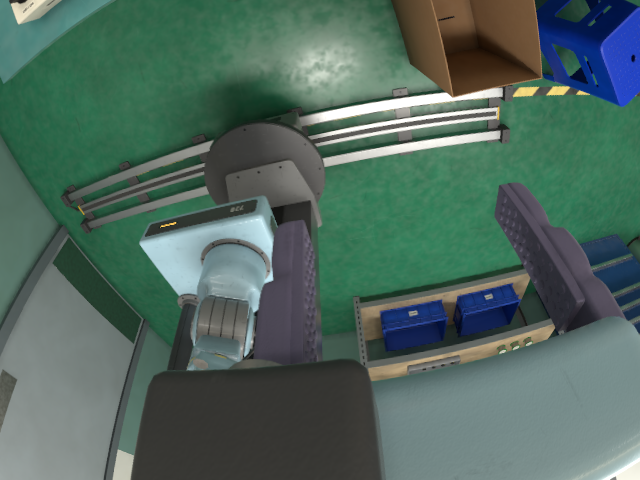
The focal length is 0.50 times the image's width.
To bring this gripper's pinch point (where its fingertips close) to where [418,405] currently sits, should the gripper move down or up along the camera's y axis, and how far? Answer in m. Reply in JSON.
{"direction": "down", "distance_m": 0.030}

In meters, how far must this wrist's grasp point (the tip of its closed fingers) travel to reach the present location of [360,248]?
1.596

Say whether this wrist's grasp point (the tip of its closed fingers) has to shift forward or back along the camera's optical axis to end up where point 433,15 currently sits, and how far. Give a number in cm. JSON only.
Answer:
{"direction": "forward", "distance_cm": 48.4}

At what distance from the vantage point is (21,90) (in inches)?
36.79

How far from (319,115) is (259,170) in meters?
0.326

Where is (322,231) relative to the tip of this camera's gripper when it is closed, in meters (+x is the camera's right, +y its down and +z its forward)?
(0.016, -0.040, 1.491)

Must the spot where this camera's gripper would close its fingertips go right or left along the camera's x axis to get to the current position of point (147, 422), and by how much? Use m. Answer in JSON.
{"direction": "left", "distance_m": 0.019}

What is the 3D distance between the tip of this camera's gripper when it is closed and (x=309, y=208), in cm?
100.3

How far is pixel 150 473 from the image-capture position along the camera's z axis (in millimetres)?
28

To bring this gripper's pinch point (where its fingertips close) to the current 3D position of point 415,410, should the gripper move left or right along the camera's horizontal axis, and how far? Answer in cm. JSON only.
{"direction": "right", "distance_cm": 1.9}

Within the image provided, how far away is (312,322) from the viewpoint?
0.309 ft

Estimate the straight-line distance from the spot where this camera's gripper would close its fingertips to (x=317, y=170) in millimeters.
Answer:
996

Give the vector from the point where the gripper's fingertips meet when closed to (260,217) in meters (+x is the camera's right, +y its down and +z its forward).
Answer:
(-0.117, -0.044, 0.525)

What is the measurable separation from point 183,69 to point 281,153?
0.531m

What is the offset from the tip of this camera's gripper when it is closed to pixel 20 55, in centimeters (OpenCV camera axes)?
(-50.9, -31.4, 19.3)

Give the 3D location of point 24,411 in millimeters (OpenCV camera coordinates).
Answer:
(-1445, 839, 934)

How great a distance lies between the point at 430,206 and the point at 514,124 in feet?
1.899

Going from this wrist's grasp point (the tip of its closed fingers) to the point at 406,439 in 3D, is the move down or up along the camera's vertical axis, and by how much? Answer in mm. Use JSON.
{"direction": "down", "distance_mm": 34}

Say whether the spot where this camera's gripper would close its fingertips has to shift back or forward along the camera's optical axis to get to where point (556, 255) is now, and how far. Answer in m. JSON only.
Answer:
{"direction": "back", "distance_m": 0.042}

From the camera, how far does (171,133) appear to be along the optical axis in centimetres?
120.7
